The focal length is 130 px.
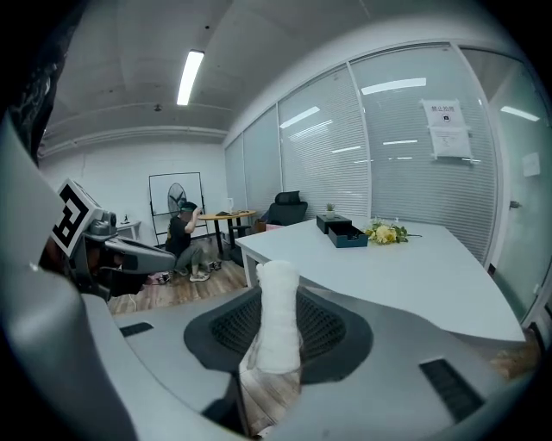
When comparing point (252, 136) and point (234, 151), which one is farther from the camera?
point (234, 151)

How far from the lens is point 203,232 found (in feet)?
10.83

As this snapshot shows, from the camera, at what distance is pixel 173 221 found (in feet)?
4.41

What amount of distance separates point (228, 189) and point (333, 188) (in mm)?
3000

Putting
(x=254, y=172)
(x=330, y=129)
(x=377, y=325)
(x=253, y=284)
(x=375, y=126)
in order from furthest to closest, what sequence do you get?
1. (x=254, y=172)
2. (x=330, y=129)
3. (x=375, y=126)
4. (x=253, y=284)
5. (x=377, y=325)

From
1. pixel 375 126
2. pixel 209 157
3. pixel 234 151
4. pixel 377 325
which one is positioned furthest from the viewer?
pixel 209 157

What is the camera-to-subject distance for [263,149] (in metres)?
1.99

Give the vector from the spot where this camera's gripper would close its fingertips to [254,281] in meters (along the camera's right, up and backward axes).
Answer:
(-0.137, -0.291, -0.610)

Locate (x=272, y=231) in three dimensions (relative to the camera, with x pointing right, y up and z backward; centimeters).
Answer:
(-3.6, -5.6, -81.0)

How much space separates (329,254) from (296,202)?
112.1cm

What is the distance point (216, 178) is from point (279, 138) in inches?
94.96

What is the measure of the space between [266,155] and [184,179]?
7.417ft

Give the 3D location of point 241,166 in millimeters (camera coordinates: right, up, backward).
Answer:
(-823, 1218, -2663)

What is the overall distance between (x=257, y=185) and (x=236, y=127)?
1.68m

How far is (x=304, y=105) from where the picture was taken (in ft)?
4.17

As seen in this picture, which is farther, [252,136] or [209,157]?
[209,157]

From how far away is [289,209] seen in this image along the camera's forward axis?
153.6cm

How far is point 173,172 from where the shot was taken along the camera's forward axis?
269.6 centimetres

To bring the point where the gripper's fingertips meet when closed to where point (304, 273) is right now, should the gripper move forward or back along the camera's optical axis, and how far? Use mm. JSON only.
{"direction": "forward", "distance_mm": 241}

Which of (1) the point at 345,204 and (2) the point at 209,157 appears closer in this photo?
(1) the point at 345,204

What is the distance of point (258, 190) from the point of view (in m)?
2.29

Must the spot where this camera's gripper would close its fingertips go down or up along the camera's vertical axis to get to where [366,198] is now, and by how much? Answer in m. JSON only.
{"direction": "up", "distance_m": 0.268}

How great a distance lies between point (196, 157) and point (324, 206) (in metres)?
3.55

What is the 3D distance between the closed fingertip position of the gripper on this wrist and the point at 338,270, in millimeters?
304

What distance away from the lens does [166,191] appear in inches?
98.04

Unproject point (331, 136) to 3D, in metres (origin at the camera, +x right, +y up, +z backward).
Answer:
(0.543, 0.884, -1.147)

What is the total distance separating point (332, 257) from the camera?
0.42 meters
